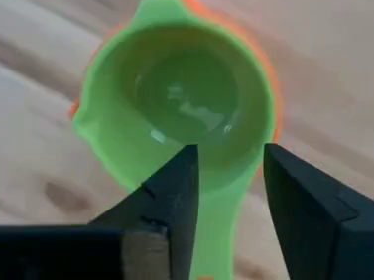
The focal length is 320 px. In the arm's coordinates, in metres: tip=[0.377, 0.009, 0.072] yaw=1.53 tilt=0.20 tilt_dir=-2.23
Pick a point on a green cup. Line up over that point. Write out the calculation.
Green cup: pixel (174, 116)
Spot straight below the gripper: (245, 109)
Gap right in the image ≈ -0.041 m
Gap up in the image ≈ -0.008 m
Image right, in the arm's axes = (cos(yaw), sin(yaw)) = (cos(1.53), sin(1.53)) = (0.041, 0.999)
Image up, in the arm's axes = (-sin(yaw), cos(yaw)) = (-0.999, 0.041)
Move = gap right × image right + gap up × image up = -0.041 × (0.041, 0.999) + (-0.008) × (-0.999, 0.041) = (0.006, -0.041) m
Target = tip + move = (0.377, 0.009) + (0.006, -0.041) = (0.383, -0.032) m
Length of the move = √(0.006² + (-0.041)²) = 0.041 m
Lined up before moving (within 0.02 m)? 0.041 ≥ 0.02, so no
